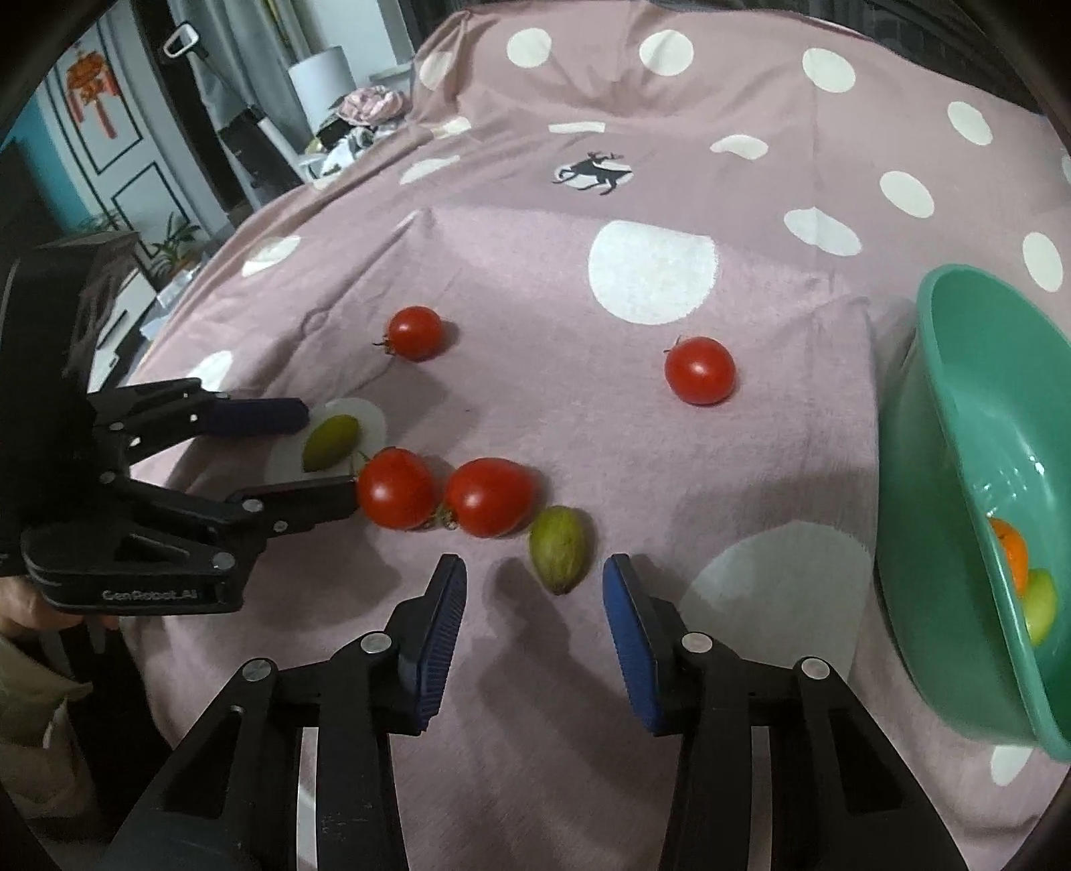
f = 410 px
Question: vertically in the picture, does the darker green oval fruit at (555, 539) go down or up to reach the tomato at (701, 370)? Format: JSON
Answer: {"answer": "up"}

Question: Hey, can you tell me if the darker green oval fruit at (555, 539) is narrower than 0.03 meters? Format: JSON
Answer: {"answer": true}

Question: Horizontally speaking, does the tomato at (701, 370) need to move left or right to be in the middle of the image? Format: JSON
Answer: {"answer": "left"}

